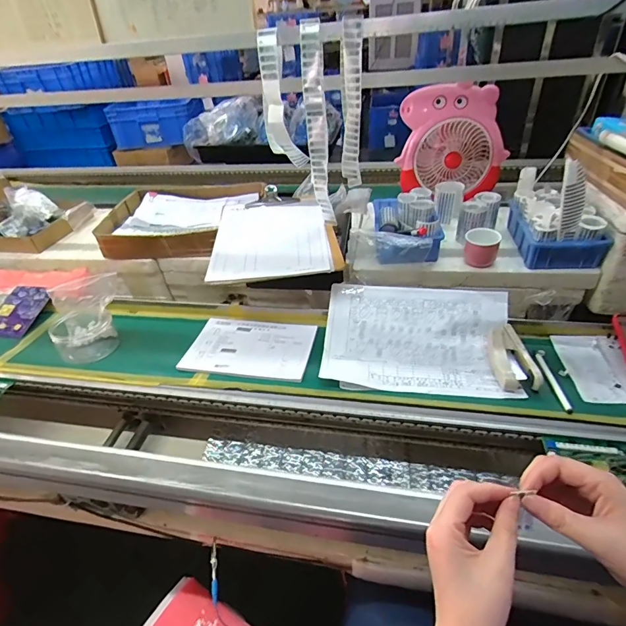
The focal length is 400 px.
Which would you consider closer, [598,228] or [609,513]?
[609,513]

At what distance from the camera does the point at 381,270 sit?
79.2cm

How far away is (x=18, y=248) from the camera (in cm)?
94.5

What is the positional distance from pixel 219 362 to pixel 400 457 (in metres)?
0.325

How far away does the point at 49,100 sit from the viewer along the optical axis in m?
1.194

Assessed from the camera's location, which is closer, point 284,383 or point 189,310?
point 284,383

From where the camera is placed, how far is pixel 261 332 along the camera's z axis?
0.711 m

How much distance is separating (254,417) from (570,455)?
427 mm

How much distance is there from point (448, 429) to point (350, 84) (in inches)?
21.13

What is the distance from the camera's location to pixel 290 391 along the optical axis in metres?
0.593

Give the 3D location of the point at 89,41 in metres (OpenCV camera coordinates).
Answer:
(-0.374, -0.454, 0.664)

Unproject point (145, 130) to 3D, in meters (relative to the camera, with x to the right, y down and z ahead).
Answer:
(-0.834, -0.906, 1.971)

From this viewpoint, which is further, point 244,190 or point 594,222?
point 244,190

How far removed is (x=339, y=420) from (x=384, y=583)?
0.700 ft

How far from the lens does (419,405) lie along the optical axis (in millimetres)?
555

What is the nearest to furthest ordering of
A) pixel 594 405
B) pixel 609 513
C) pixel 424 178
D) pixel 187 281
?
pixel 609 513 → pixel 594 405 → pixel 187 281 → pixel 424 178

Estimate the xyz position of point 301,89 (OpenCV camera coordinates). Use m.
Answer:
(-0.018, -0.353, 0.625)

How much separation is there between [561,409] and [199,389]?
512 mm

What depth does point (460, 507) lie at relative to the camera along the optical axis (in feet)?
1.001

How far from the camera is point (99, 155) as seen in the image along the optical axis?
7.359ft

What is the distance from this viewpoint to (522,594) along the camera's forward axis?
18.95 inches

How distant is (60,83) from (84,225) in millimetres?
1366

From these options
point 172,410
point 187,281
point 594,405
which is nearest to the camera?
point 594,405
